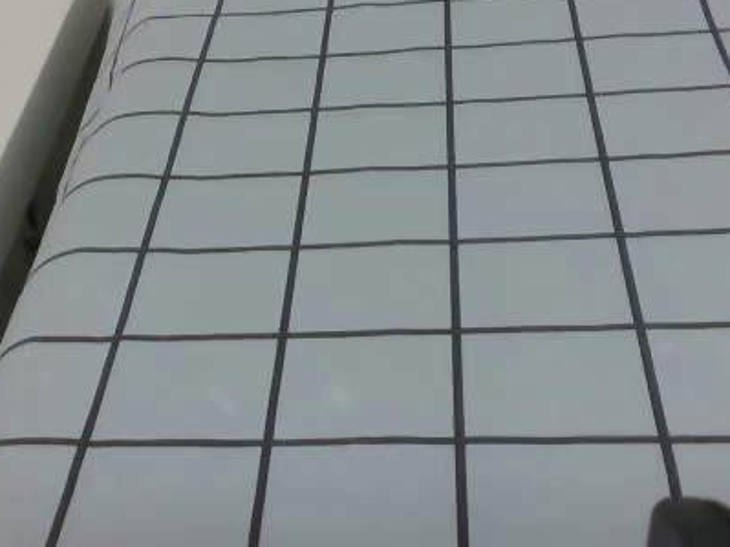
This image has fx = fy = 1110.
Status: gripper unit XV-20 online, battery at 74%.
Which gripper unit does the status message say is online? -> XV-20
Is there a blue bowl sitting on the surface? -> No, there is no bowl on the surface.
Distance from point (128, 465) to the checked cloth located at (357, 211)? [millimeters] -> 113 mm
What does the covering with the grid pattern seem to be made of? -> Fabric or soft plastic
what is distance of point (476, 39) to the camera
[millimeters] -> 418 mm
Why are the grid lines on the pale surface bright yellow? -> The grid lines aren't bright yellow; they are dark.
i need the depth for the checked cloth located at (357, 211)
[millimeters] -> 339 mm
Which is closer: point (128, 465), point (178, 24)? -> Point (128, 465)
